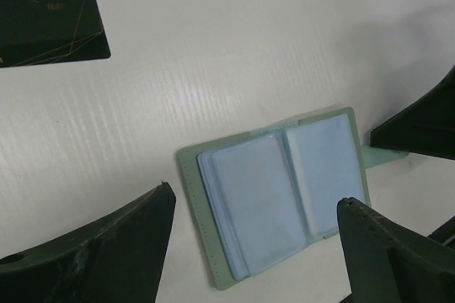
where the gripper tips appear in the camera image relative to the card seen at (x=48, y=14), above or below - below
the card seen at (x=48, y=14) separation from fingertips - 167 millimetres
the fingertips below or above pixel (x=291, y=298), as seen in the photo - above
